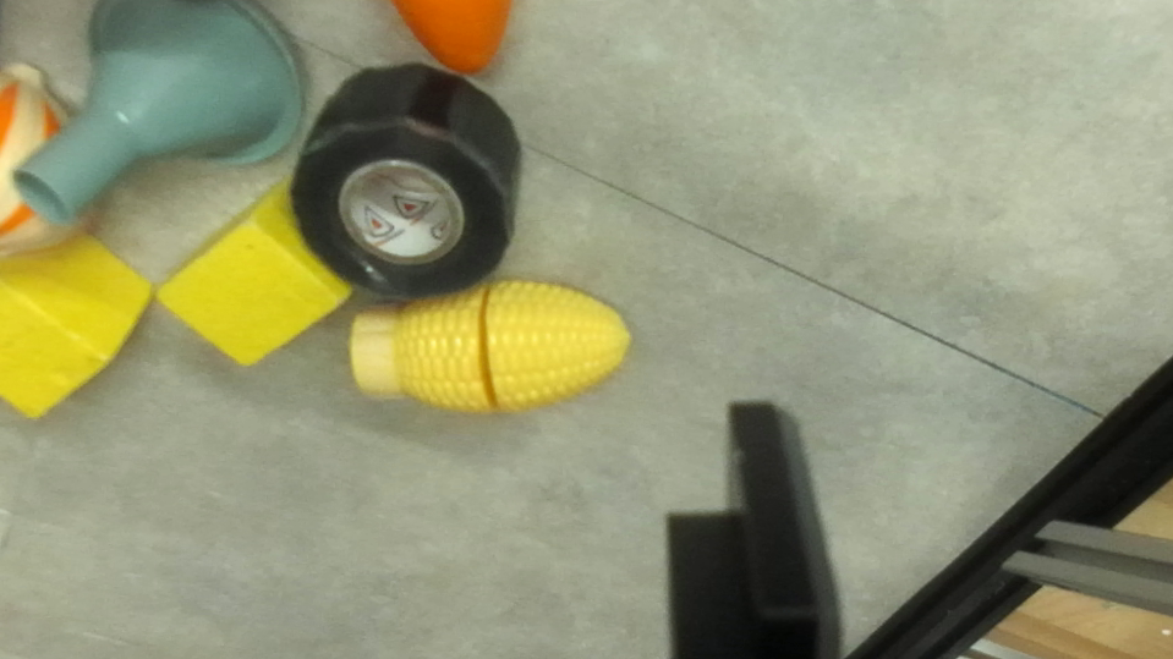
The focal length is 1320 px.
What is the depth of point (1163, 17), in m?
0.325
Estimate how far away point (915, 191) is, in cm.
36.2
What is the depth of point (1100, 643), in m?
0.481
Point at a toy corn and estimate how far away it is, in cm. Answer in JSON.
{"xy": [492, 346], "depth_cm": 36.2}
